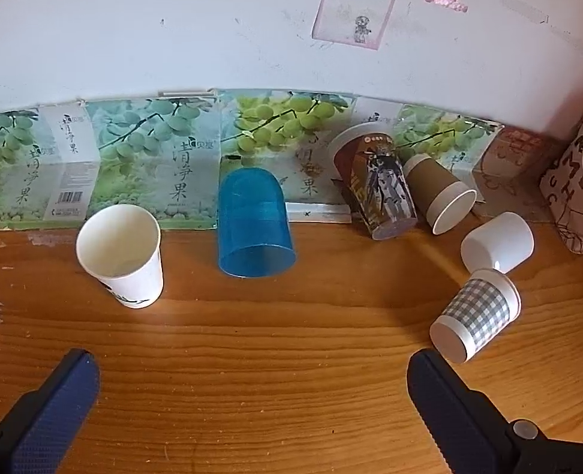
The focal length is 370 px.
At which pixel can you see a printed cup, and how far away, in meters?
[378, 185], 0.381 meters

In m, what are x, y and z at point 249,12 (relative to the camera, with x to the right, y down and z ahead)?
(-0.034, -0.211, 0.300)

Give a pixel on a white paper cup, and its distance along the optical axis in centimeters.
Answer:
(122, 254), 29.9 centimeters

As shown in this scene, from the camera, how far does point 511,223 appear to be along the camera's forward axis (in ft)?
1.30

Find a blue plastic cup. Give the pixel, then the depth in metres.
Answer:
[254,224], 0.334 metres

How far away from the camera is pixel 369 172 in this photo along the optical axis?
0.39m

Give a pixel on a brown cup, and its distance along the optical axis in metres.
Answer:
(439, 200), 0.395 metres

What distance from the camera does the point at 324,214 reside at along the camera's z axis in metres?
0.42

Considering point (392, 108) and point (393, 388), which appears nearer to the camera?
point (393, 388)

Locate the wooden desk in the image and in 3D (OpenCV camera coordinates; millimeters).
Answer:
(249, 446), at (-32, 179, 279)

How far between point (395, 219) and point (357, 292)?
0.09 m

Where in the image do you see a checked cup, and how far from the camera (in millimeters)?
(477,314), 317 millimeters

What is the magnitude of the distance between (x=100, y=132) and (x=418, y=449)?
493 millimetres

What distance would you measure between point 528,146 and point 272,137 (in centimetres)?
39.3

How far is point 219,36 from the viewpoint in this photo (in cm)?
31.8

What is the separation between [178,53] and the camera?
326 mm

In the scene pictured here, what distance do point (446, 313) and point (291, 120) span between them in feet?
0.89

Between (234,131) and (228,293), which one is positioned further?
(234,131)

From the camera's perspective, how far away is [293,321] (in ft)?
1.15

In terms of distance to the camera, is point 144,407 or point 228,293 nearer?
point 144,407

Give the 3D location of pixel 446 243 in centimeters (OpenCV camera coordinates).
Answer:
(19.4, 0.8, 43.2)

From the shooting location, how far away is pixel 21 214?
0.36 metres

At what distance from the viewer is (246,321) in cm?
34.3
